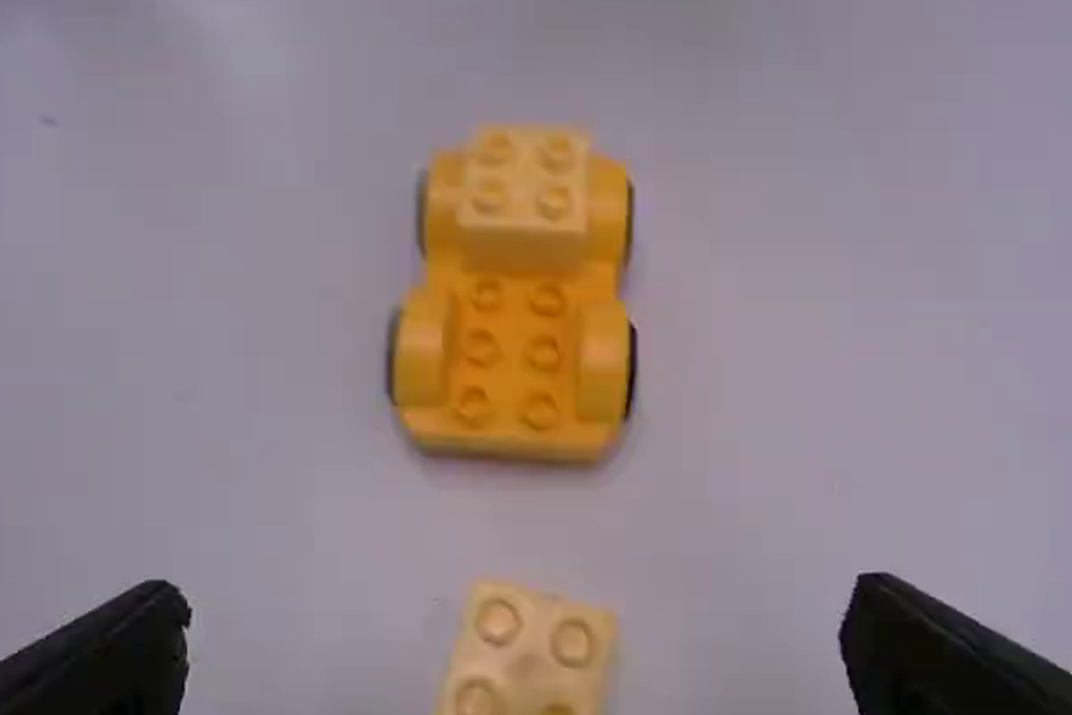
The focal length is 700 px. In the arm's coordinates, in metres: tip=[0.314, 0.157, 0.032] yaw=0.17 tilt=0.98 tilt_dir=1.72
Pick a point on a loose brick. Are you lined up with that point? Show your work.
Loose brick: pixel (521, 684)
Where the gripper would land if lowered straight down: (511, 667)
Offset right in the picture ≈ 0.001 m
Offset up in the picture ≈ -0.003 m
Picture right, in the arm's axes = (cos(yaw), sin(yaw)) = (cos(0.17), sin(0.17)) = (0.986, 0.169)
Picture up, in the arm's axes = (-sin(yaw), cos(yaw)) = (-0.169, 0.986)
Move = offset right × picture right + offset up × picture up = 0.001 × (0.986, 0.169) + (-0.003) × (-0.169, 0.986) = (0.001, -0.003) m
Target = tip + move = (0.314, 0.157) + (0.001, -0.003) = (0.315, 0.154) m
Distance to move = √(0.001² + (-0.003)²) = 0.003 m
Lined up (within 0.02 m)? 0.003 < 0.02, so yes
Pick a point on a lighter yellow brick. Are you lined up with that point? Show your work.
Lighter yellow brick: pixel (525, 198)
Where the gripper would land if lowered straight down: (511, 667)
Offset right in the picture ≈ 0.003 m
Offset up in the picture ≈ 0.108 m
Picture right, in the arm's axes = (cos(yaw), sin(yaw)) = (cos(0.17), sin(0.17)) = (0.986, 0.169)
Picture up, in the arm's axes = (-sin(yaw), cos(yaw)) = (-0.169, 0.986)
Move = offset right × picture right + offset up × picture up = 0.003 × (0.986, 0.169) + 0.108 × (-0.169, 0.986) = (-0.015, 0.107) m
Target = tip + move = (0.314, 0.157) + (-0.015, 0.107) = (0.299, 0.264) m
Distance to move = √((-0.015)² + 0.107²) = 0.108 m
Lined up (within 0.02 m)? 0.108 ≥ 0.02, so no
